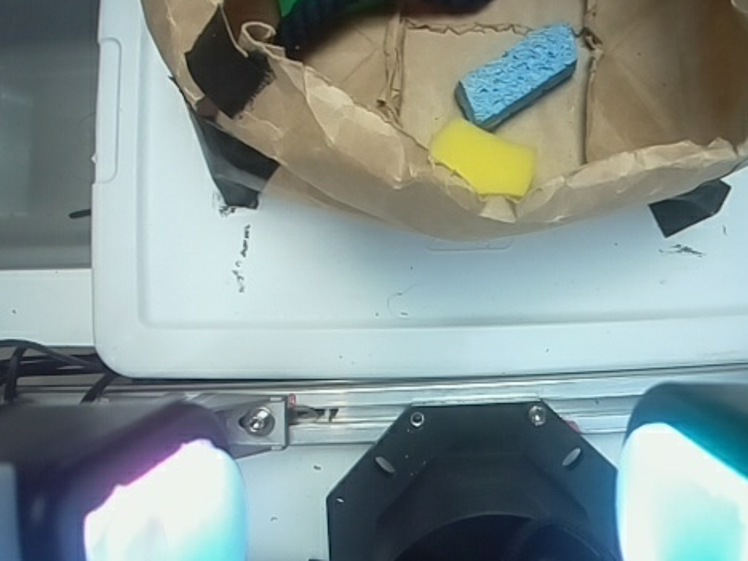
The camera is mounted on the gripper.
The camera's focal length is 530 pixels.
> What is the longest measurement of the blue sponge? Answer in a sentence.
The estimated length of the blue sponge is 0.068m.
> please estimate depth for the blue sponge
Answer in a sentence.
The blue sponge sits 0.273m from the camera.
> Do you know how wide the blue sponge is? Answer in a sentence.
The true width of the blue sponge is 0.029m.
